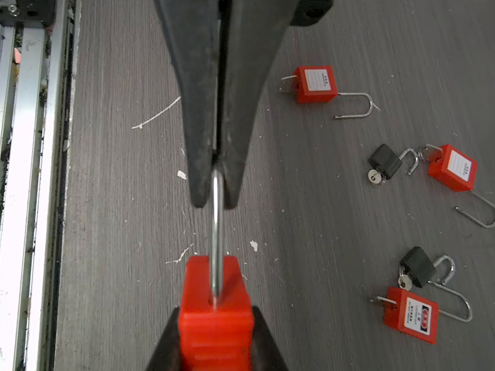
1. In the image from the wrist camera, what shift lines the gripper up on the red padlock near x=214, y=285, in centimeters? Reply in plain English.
0.1 centimetres to the right and 2.2 centimetres up.
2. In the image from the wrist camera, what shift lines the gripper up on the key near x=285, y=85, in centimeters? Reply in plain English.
9.3 centimetres to the right and 2.1 centimetres up.
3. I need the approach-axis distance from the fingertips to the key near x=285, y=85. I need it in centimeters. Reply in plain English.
I'd say 28.5 centimetres.
